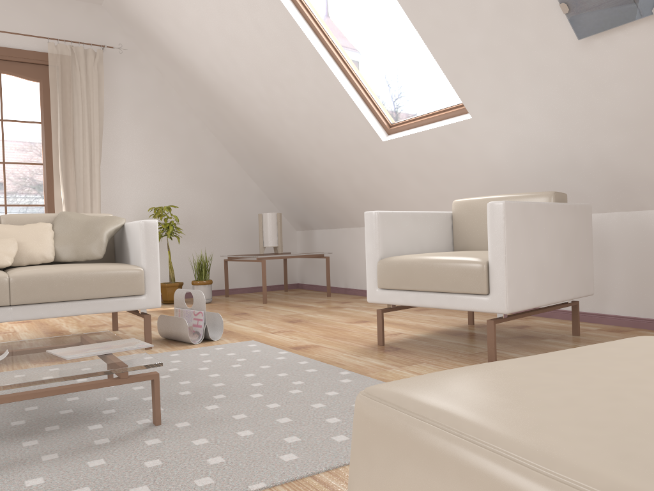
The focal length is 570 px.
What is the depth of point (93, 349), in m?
1.794
